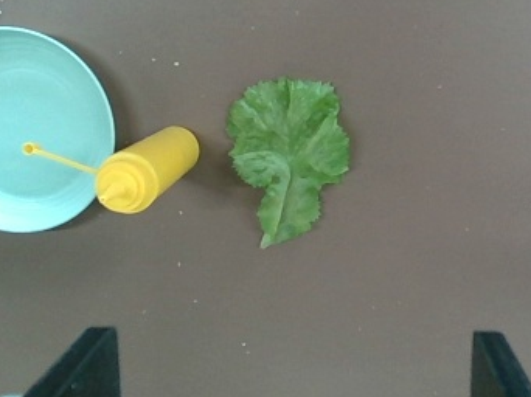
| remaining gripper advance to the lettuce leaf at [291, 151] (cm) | 41.5 |
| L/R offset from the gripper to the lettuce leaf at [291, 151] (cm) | left by 3.3 |
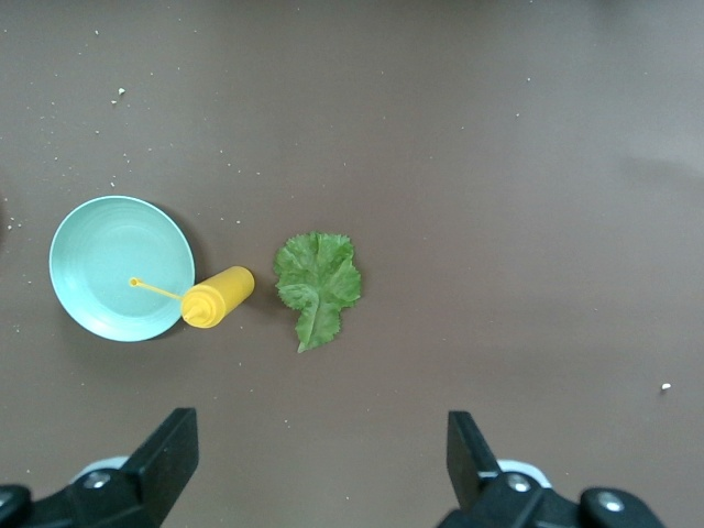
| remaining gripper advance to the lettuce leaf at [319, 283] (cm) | 41.4 |
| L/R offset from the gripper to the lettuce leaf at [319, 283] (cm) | left by 3.3 |
